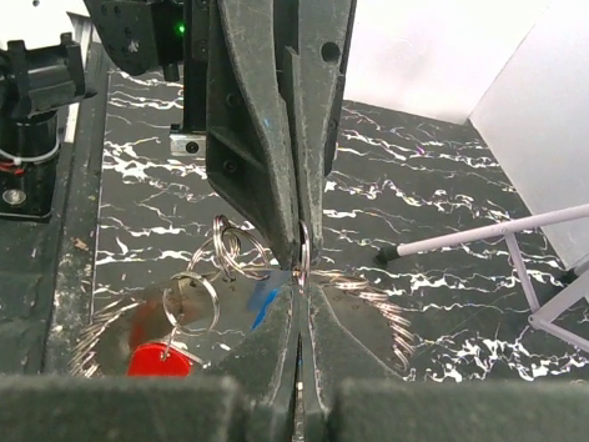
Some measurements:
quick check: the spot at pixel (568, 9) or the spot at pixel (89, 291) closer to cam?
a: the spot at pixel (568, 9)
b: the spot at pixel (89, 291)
b: the spot at pixel (89, 291)
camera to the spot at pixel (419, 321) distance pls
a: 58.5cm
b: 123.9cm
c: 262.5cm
a: 58.5cm
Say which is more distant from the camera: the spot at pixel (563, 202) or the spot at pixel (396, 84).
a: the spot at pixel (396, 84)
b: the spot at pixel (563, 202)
a: the spot at pixel (396, 84)
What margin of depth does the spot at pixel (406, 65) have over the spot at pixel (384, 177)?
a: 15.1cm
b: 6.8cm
a: 15.1cm
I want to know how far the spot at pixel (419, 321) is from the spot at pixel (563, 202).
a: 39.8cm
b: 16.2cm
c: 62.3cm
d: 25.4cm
a: 39.8cm
